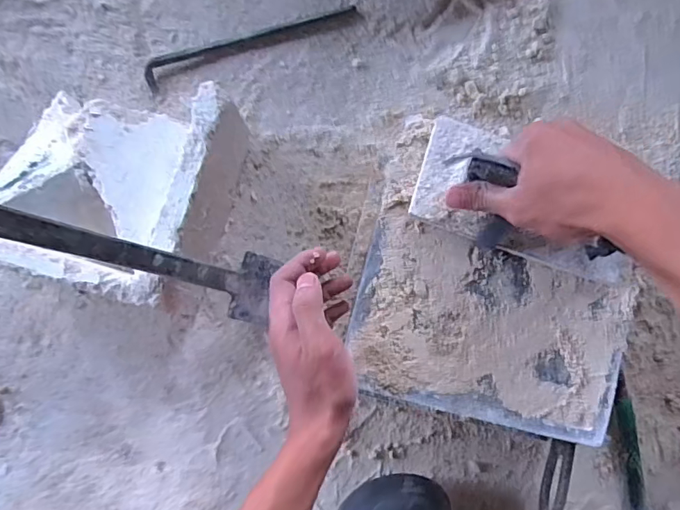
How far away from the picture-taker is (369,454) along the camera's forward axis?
19.55 inches

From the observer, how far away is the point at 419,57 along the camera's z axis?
551mm

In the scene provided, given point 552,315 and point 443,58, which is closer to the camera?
point 552,315

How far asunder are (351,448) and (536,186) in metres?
0.330

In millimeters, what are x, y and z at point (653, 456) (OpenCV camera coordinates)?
(352, 225, 495)

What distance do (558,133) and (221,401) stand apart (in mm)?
397

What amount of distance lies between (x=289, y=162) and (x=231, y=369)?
226 millimetres

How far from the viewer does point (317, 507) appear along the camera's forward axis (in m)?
0.486

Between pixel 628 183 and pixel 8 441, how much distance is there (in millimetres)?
588

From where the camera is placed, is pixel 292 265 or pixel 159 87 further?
pixel 159 87

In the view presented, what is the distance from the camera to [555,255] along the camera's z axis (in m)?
0.380

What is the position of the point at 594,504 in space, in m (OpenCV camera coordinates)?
(0.279, 0.274, 0.487)

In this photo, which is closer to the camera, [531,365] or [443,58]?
[531,365]

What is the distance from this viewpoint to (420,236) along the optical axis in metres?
0.394

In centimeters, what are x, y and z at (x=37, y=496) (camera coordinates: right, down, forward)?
(-29.3, 23.7, 48.9)

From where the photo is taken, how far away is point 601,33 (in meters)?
0.551

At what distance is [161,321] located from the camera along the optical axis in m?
0.509

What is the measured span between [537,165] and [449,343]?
154 millimetres

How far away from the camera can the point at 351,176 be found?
535 mm

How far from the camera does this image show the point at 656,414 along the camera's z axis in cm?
50.1

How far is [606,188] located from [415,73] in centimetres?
31.7
